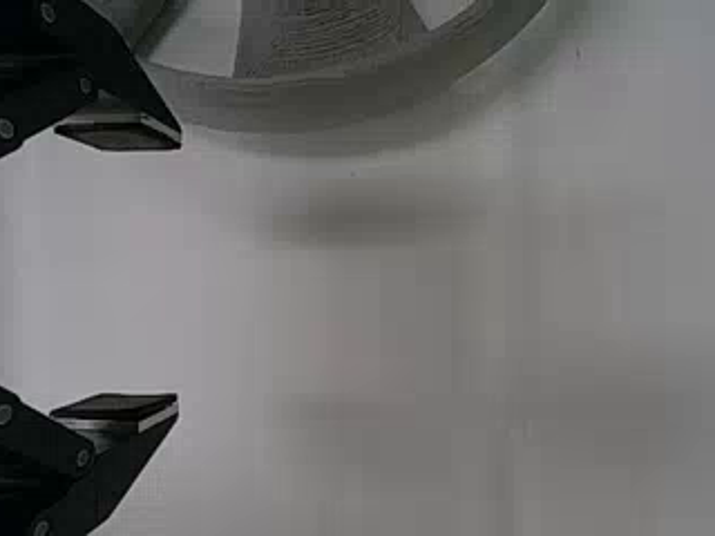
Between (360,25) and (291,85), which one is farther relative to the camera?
(360,25)

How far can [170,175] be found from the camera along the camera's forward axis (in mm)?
239

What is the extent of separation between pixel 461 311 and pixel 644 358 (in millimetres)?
85

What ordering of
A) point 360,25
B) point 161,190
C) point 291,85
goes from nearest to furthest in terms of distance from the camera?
point 291,85, point 360,25, point 161,190

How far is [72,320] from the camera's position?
0.244m

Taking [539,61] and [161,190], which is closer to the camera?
[539,61]

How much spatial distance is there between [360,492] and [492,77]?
0.202 metres

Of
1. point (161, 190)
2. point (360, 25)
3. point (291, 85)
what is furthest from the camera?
point (161, 190)

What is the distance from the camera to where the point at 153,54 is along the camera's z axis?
0.786 ft

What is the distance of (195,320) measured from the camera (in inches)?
9.26

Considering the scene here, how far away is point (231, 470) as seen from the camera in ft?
0.755

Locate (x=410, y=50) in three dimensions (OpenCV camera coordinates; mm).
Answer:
(20, -84, 185)

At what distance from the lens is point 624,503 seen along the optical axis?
206mm

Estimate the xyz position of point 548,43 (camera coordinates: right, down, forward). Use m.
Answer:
(0.089, -0.104, 0.217)

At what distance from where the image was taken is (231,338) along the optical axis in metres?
0.232

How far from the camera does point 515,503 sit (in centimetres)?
21.2

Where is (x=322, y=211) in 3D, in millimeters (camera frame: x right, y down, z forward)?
(-16, -27, 228)

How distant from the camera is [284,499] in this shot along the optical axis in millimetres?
226

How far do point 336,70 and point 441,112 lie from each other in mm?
59

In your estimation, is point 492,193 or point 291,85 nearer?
point 291,85

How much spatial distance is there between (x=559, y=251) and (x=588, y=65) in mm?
87

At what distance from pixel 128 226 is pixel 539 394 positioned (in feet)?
0.688
